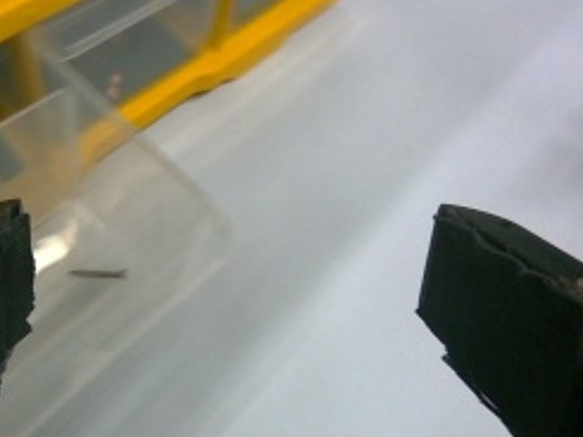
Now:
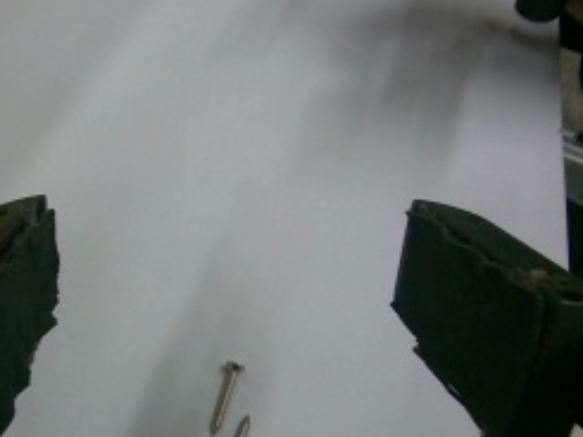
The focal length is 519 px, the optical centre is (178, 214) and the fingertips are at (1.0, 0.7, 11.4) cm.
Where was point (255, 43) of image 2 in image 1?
[546, 197]
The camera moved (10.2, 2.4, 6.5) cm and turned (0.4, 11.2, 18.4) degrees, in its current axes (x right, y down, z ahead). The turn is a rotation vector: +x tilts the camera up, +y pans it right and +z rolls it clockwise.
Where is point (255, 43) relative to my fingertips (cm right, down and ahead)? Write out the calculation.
In image 1: (546, 197)
Lens distortion: small
Corrected for the turn = (546, 197) rotated by (-0.4, -11.2, -18.4) degrees = (392, 114)
Parallax in x = 392 - 255 = 137 px
Pixels from centre = 392 - 178 = 214 px
Depth = (focal length · move right - pixels from centre · move ahead) / parallax = (519 · 10.2 - 214 · 6.5) / 137 = (5293.8 - 1391) / 137 = 3902.8 / 137 = 28.5 cm
Right of the camera = (x - centre x) · depth / focal length = (255 - 178) · 28.5 / 519 = 4.2 cm
Down from the camera = (y - centre y) · depth / focal length = (43 - 214) · 28.5 / 519 = -9.4 cm
From the fingertips = (right, down, depth) - fingertips = (4.2, -9.4, 28.5) - (1.0, 0.7, 11.4) = (3.2, -10.1, 17.1) cm
Would closing now pinch that exact spot? no
